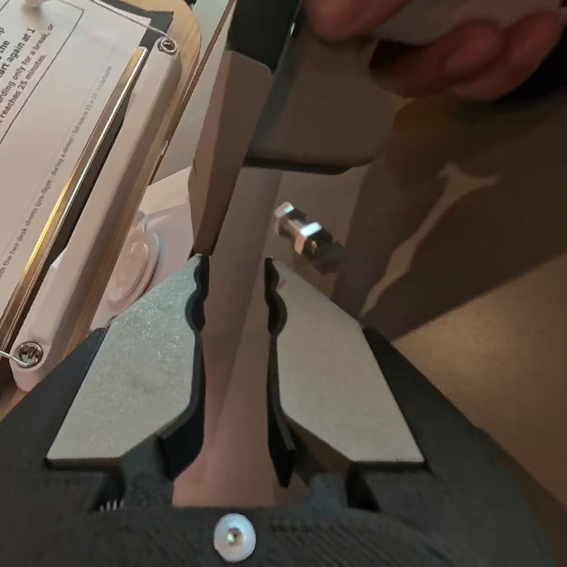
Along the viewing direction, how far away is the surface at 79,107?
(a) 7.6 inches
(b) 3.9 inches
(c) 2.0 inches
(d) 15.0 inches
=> a
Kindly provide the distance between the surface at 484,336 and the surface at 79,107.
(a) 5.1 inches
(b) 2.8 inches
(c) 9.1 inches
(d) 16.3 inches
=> c
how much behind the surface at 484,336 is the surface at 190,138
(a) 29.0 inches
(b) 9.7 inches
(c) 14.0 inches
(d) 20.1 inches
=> b
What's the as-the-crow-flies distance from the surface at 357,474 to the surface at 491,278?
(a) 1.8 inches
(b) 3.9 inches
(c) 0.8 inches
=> b
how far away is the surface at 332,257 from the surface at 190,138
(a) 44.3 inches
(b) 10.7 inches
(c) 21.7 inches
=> b
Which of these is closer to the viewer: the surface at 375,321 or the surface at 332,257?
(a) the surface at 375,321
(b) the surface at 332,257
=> a
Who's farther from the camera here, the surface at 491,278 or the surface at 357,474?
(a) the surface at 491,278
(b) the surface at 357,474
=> a
